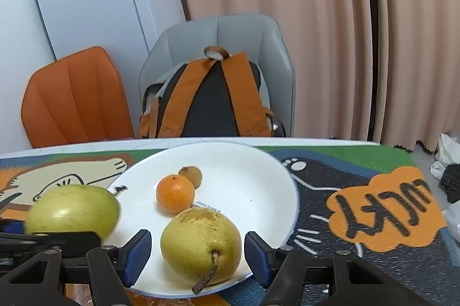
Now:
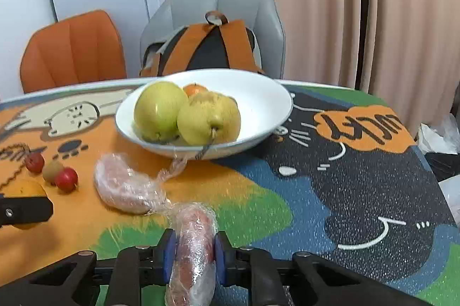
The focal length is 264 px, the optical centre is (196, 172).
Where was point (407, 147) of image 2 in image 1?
[436, 233]
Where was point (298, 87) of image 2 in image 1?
[310, 150]
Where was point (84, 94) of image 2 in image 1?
[74, 160]
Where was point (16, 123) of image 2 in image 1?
[8, 193]
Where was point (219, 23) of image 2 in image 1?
[220, 58]
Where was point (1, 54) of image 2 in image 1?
[0, 99]
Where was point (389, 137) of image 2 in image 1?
[416, 221]
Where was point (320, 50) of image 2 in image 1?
[332, 68]
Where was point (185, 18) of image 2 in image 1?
[184, 53]
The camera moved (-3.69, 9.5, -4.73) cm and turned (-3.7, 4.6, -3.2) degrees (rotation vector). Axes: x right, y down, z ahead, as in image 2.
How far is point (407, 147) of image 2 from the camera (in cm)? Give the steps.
Match in image 1: (436, 233)
Lens distortion: too large to triangulate
Estimated depth ≈ 25.2 cm
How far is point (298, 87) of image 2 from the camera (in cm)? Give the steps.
Match in image 1: (310, 150)
Lens distortion: too large to triangulate
Estimated depth ≈ 39.4 cm
